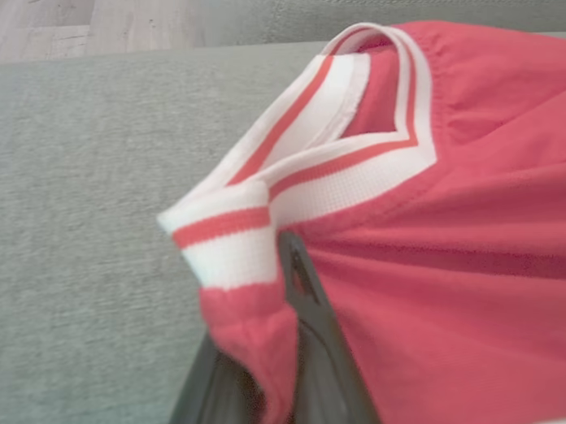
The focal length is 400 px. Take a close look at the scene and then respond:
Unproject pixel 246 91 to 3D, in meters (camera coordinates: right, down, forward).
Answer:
(-0.017, -0.058, 0.189)

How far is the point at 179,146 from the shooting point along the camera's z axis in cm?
15.7

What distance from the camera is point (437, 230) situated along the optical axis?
0.116 meters

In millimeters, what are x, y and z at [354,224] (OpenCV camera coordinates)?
(21, 4, 118)

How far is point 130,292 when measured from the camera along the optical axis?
11.4cm

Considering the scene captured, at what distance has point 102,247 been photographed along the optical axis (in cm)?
12.3

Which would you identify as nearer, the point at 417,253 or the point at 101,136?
the point at 417,253

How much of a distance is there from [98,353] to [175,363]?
20 mm

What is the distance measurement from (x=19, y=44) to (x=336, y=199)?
1.004 meters

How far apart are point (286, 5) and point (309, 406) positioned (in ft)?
1.240

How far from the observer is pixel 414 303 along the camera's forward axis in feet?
0.356

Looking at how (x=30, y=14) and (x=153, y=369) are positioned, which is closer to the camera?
(x=153, y=369)

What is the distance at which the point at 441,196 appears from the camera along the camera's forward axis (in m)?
0.118

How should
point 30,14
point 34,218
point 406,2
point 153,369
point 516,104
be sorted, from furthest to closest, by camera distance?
point 30,14, point 406,2, point 516,104, point 34,218, point 153,369

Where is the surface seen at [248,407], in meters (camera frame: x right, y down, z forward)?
(-0.006, 0.033, 0.065)

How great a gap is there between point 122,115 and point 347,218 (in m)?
0.113

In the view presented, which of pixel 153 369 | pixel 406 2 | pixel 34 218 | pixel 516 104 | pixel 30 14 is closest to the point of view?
pixel 153 369

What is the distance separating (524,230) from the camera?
4.54 inches

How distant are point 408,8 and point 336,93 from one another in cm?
29.0

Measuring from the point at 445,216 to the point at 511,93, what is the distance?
0.255 feet

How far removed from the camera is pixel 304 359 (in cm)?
7.1

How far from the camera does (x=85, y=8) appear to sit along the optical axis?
955mm
